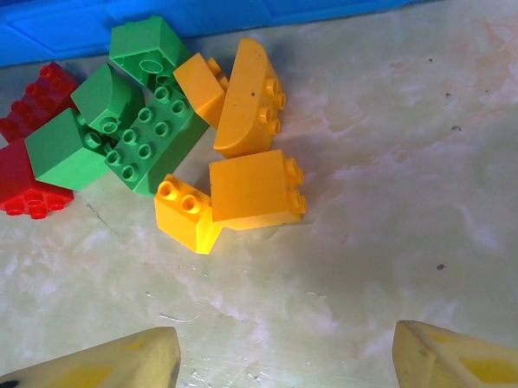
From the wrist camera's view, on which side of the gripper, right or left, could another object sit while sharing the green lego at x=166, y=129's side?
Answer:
Left
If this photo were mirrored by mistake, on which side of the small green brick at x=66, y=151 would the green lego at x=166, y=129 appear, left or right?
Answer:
Left
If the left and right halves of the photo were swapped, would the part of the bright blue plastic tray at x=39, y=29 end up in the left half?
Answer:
No
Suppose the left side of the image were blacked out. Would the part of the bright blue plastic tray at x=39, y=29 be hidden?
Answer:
Yes
